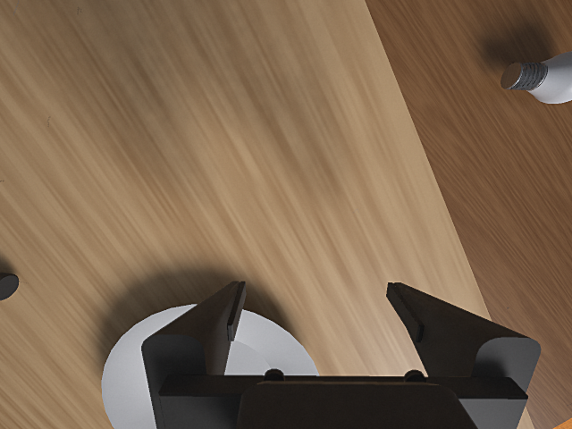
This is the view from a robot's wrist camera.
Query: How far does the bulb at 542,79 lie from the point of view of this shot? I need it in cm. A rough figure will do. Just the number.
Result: 12
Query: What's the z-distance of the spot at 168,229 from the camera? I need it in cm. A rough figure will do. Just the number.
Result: 15
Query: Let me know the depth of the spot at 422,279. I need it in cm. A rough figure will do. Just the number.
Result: 16
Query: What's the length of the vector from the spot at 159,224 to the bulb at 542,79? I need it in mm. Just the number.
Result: 209
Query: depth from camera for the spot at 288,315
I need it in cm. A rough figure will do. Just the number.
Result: 16
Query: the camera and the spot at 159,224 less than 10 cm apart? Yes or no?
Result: No
